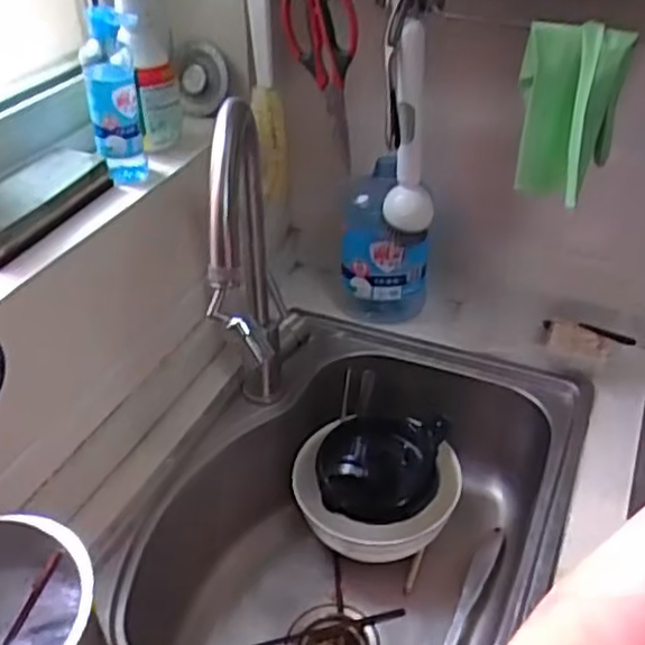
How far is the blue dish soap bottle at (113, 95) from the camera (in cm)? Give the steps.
Endpoints: (103, 5), (120, 184)
Actual size ≈ 18.6 cm
Size in the image = sqrt((120 - 103)^2 + (184 - 5)^2) = 180 px
Focal length ≈ 770 px
Distance from the camera = focal length * actual size / size in the image = 770 * 18.6 / 180 = 79.6 cm
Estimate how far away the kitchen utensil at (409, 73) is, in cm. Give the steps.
Endpoints: (408, 17), (408, 233)
Actual size ≈ 24.8 cm
Size in the image = 233 - 17 = 216 px
Distance from the camera = focal length * actual size / size in the image = 770 * 24.8 / 216 = 88.4 cm
